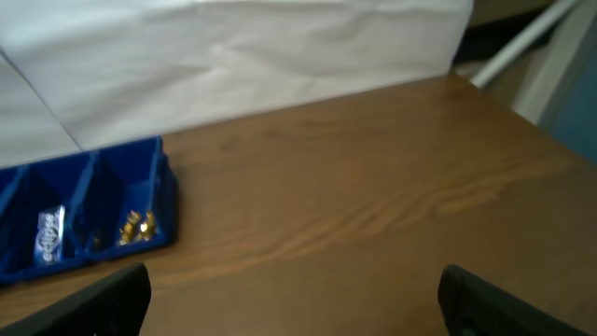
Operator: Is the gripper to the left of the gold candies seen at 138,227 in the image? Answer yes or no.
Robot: no
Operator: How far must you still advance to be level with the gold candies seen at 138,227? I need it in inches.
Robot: 10.6
